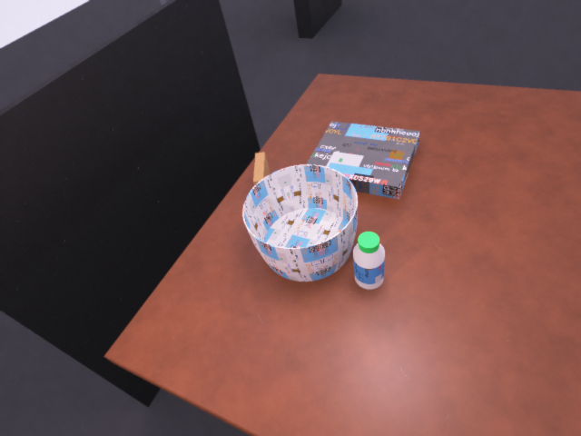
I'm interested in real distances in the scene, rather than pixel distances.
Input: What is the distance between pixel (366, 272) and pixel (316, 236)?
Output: ~0.14 metres.
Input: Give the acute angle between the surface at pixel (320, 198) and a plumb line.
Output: ~9 deg.
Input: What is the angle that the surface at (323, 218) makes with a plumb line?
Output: ~90 deg.
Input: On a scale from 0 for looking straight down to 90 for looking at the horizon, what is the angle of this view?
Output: ~43 deg.
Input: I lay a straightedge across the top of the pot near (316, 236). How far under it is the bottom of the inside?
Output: ~0.10 metres.
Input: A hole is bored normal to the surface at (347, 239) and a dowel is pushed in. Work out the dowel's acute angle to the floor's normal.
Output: ~85 deg.
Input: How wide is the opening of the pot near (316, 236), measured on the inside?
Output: ~0.18 metres.
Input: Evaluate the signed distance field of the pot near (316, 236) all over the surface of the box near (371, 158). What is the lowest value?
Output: ~0.06 metres.
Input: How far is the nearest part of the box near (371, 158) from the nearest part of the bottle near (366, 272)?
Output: ~0.16 metres.
